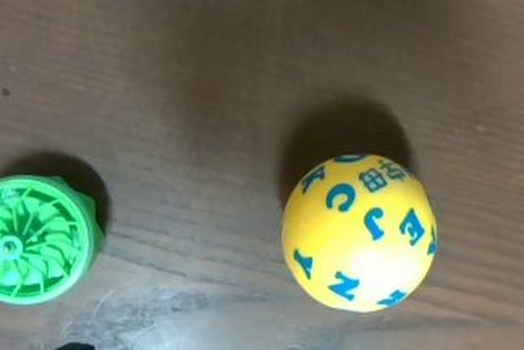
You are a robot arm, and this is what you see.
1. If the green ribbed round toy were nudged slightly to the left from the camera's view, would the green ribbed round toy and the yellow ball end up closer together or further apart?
further apart
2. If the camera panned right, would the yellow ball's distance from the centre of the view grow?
no
